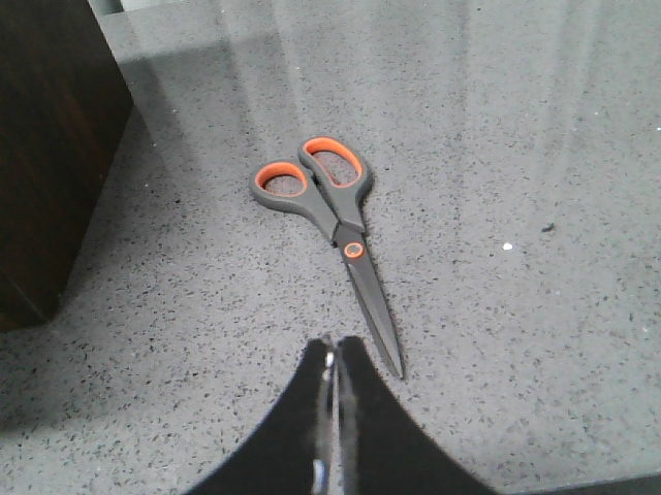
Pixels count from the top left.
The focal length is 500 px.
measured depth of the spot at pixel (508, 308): 26 cm
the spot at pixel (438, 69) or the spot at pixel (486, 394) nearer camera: the spot at pixel (486, 394)
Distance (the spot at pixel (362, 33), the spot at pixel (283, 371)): 38 cm
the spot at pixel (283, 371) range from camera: 25 cm
